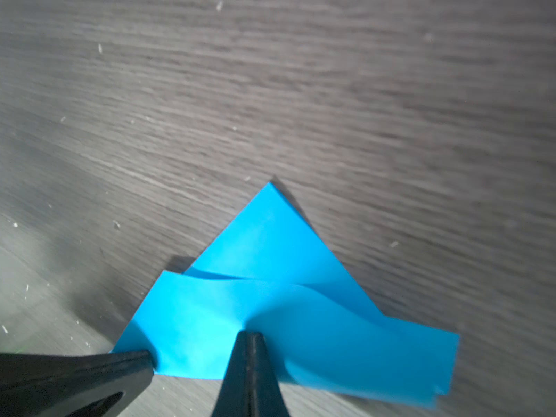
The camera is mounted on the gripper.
From the camera, how far is point 322,325?
about 7.9 cm
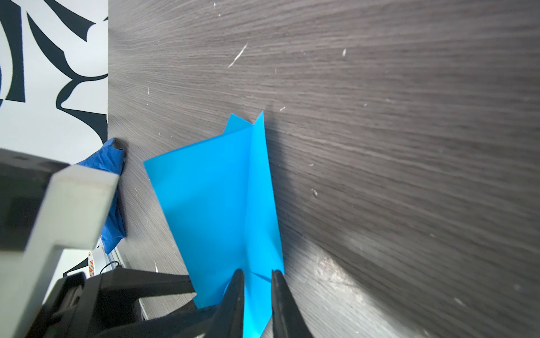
From the camera, how far is point 231,319?
about 6.5 cm
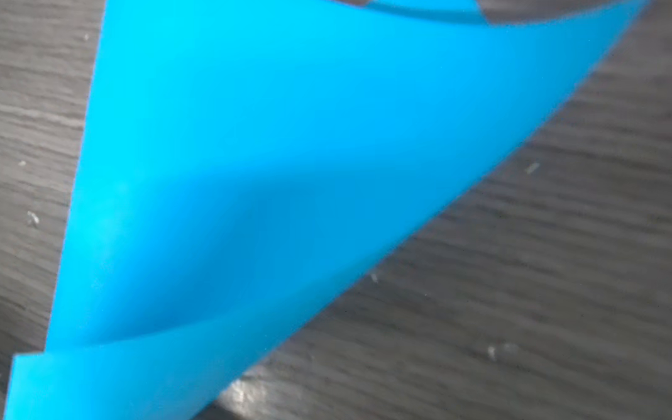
From the camera, how far is point 493,305?
about 8.9 cm
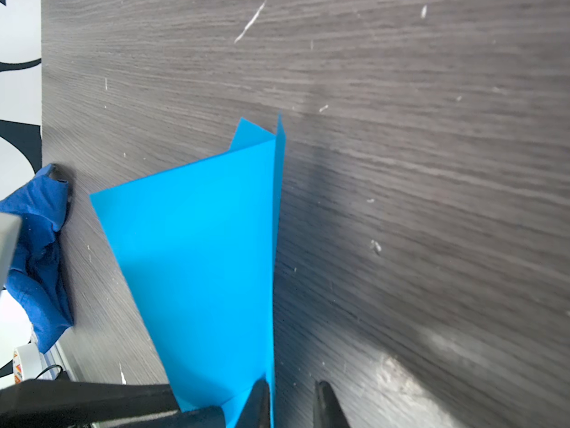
From the camera, how far is point 381,288?
about 10.7 cm
